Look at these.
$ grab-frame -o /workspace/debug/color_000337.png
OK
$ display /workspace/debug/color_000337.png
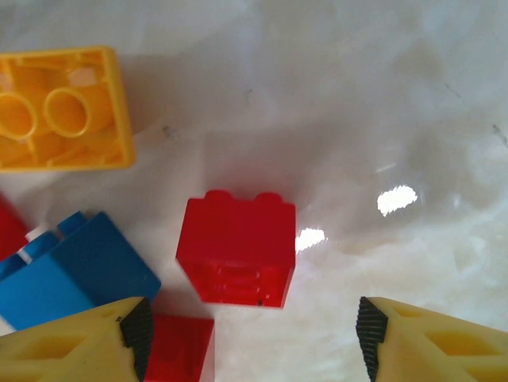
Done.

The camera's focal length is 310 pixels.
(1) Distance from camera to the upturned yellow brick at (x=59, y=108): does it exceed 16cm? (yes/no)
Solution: no
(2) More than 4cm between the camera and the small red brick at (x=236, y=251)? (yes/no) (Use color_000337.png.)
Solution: yes
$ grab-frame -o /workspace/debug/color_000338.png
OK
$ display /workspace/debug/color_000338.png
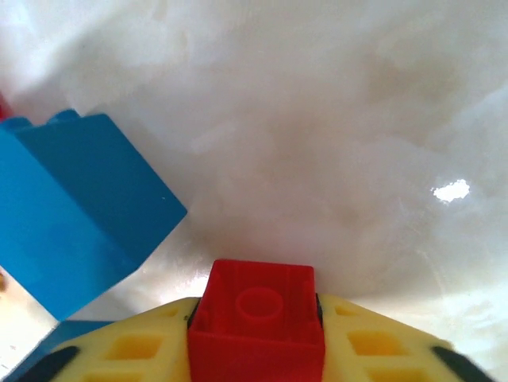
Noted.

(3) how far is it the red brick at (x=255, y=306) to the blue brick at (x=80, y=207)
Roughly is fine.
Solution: approx. 5cm
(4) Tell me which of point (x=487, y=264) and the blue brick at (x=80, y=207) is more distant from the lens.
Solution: point (x=487, y=264)
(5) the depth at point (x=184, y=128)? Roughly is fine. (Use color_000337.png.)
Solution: approx. 11cm
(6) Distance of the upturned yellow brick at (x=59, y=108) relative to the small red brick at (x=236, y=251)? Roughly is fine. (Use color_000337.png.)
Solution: approx. 6cm
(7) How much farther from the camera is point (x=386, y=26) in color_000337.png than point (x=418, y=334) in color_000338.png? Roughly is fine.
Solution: 2cm
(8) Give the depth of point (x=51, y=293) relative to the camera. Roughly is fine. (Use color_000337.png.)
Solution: approx. 10cm
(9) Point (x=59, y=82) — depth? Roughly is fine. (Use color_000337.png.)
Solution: approx. 10cm
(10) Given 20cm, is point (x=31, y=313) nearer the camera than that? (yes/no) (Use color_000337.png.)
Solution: yes
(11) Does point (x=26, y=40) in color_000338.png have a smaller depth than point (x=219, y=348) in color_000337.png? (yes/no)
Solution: yes
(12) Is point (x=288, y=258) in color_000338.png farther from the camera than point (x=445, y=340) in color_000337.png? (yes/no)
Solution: yes
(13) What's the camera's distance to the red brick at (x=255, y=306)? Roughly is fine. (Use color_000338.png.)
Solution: approx. 8cm
